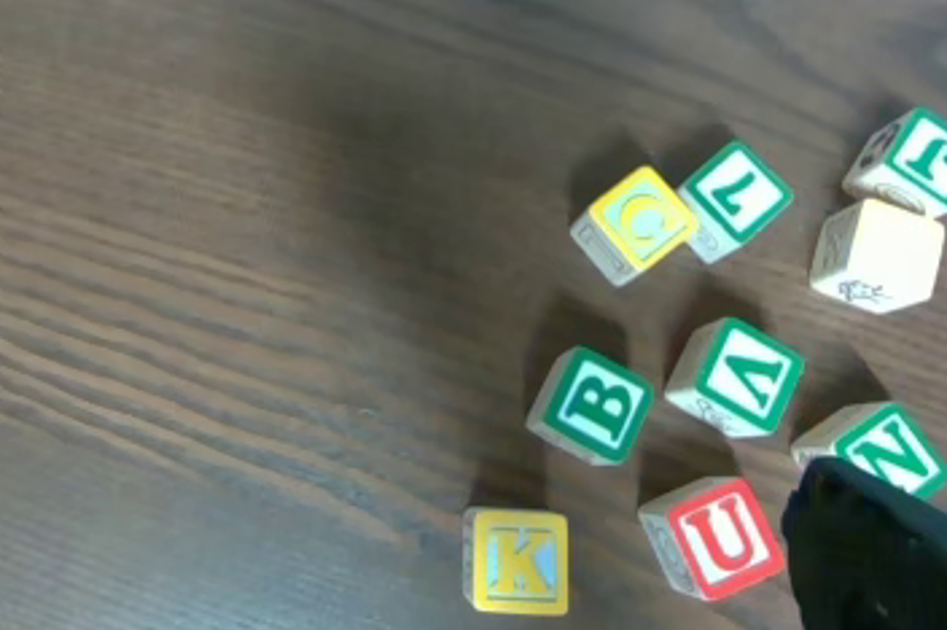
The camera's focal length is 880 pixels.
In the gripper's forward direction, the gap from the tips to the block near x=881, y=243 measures 20.0 centimeters.
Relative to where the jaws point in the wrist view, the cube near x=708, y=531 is 14.6 centimeters down.
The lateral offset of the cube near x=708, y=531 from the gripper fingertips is 11.4 centimeters to the right.
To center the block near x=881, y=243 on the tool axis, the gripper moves 18.7 centimeters to the right and 7.6 centimeters down.
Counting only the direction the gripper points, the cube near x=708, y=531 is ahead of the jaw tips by 13.4 centimeters.
